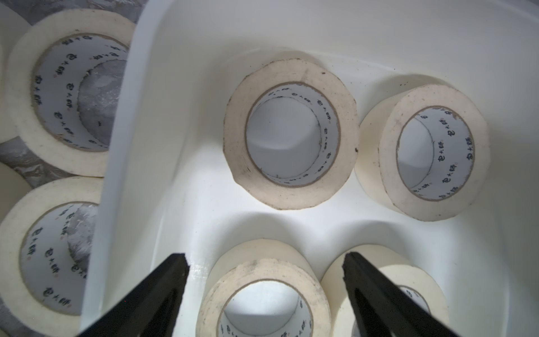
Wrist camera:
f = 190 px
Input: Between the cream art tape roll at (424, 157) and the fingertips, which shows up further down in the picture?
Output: the fingertips
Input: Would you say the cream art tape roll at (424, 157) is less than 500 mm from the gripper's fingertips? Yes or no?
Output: yes
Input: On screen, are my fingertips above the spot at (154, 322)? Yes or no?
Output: yes
